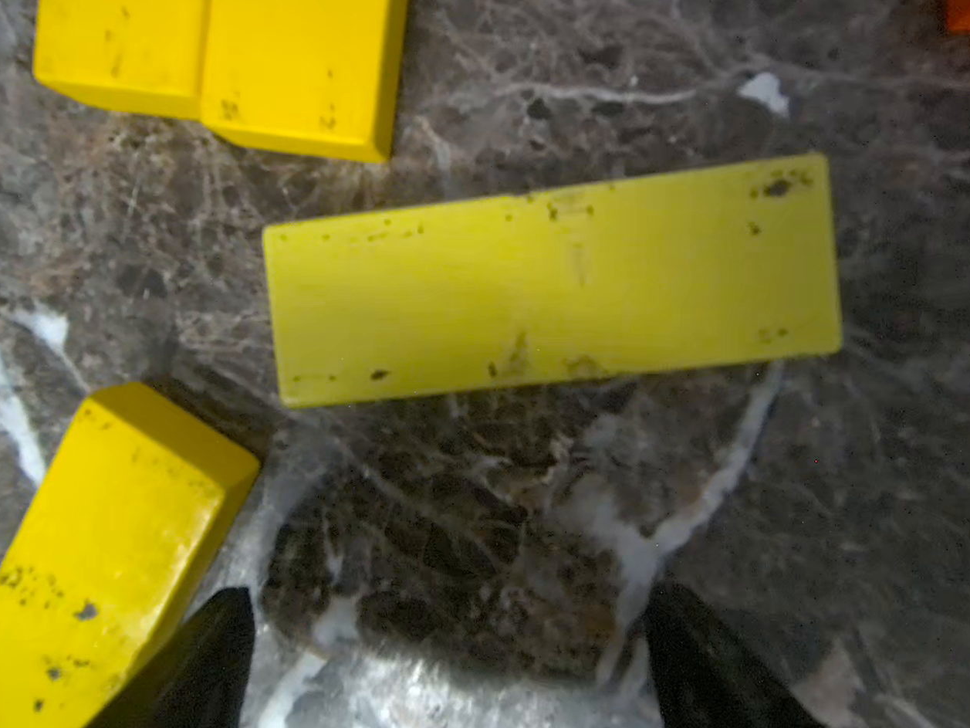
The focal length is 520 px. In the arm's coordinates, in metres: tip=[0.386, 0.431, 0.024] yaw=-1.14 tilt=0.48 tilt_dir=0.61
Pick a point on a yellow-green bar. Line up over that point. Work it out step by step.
Yellow-green bar: at (550, 279)
Going straight down, the gripper lands at: (446, 597)
Error right in the picture ≈ 0.018 m
Error up in the picture ≈ 0.056 m
Picture right, in the arm's axes = (cos(yaw), sin(yaw)) = (cos(-1.14), sin(-1.14)) = (0.418, -0.909)
Picture up, in the arm's axes = (-sin(yaw), cos(yaw)) = (0.909, 0.418)
Move = error right · picture right + error up · picture up = 0.018 · (0.418, -0.909) + 0.056 · (0.909, 0.418) = (0.058, 0.007) m
New position = tip + move = (0.386, 0.431) + (0.058, 0.007) = (0.444, 0.438) m
Distance to move = √(0.058² + 0.007²) = 0.058 m
Already lined up (within 0.02 m)? 0.058 ≥ 0.02, so no
